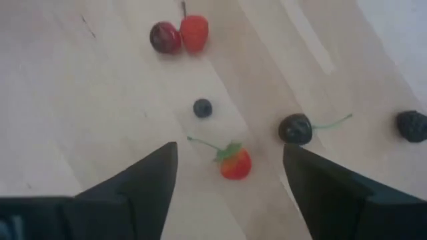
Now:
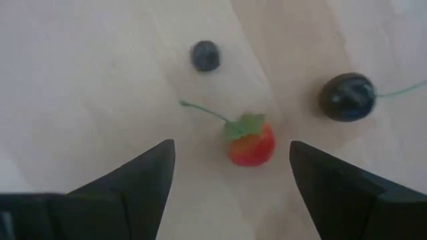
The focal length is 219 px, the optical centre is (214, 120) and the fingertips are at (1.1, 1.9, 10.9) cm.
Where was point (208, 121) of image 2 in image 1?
[206, 149]
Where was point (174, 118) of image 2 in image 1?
[182, 148]
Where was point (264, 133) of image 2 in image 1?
[241, 155]
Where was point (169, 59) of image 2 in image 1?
[179, 110]
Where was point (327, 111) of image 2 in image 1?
[285, 139]
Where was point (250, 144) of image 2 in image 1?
[233, 163]
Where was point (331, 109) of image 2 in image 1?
[287, 137]
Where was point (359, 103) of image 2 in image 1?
[304, 133]
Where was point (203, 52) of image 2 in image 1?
[201, 106]
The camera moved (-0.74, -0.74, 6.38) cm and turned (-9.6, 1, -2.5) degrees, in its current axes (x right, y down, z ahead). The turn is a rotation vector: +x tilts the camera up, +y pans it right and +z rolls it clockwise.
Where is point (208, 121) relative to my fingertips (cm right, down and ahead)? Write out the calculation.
In image 1: (206, 149)
Lens distortion: small
Corrected for the turn = (206, 149) rotated by (9.6, -1, 2.5) degrees = (202, 112)
Shift in y = 112 - 121 = -9 px, too small to triangulate
Depth: about 13.1 cm
Right of the camera = (x - centre x) * depth / focal length = (208 - 214) * 13.1 / 219 = -0.4 cm
Down from the camera = (y - centre y) * depth / focal length = (121 - 120) * 13.1 / 219 = 0.1 cm
Offset = (right, down, depth) - fingertips = (-0.4, 0.1, 13.1) - (1.1, 1.9, 10.9) = (-1.5, -1.8, 2.2) cm
Between the fingers? no
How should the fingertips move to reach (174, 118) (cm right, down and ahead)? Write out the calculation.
In image 1: (182, 148)
Lens distortion: small
Corrected for the turn = (182, 148) rotated by (9.6, -1, 2.5) degrees = (178, 110)
Shift in y = 110 - 118 = -8 px, too small to triangulate
Depth: about 13.0 cm
Right of the camera = (x - centre x) * depth / focal length = (174 - 214) * 13.0 / 219 = -2.4 cm
Down from the camera = (y - centre y) * depth / focal length = (118 - 120) * 13.0 / 219 = -0.1 cm
Offset = (right, down, depth) - fingertips = (-2.4, -0.1, 13.0) - (1.1, 1.9, 10.9) = (-3.5, -2.0, 2.1) cm
Between the fingers? no
